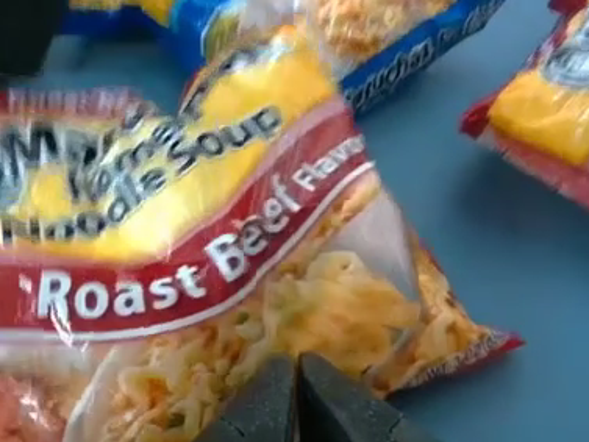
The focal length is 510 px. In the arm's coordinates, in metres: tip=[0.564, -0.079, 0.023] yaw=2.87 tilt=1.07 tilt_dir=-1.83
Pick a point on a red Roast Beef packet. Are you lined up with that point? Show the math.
Red Roast Beef packet: pixel (149, 313)
Spot straight below the gripper: (295, 374)
Error right in the image ≈ -0.028 m
Error up in the image ≈ 0.001 m
Image right, in the arm's axes = (cos(yaw), sin(yaw)) = (cos(2.87), sin(2.87)) = (-0.963, 0.268)
Image up, in the arm's axes = (-sin(yaw), cos(yaw)) = (-0.268, -0.963)
Move = error right · image right + error up · image up = -0.028 · (-0.963, 0.268) + 0.001 · (-0.268, -0.963) = (0.027, -0.008) m
Target = tip + move = (0.564, -0.079) + (0.027, -0.008) = (0.591, -0.087) m
Length of the move = √(0.027² + (-0.008)²) = 0.028 m
Lined up (within 0.02 m)? 0.028 ≥ 0.02, so no
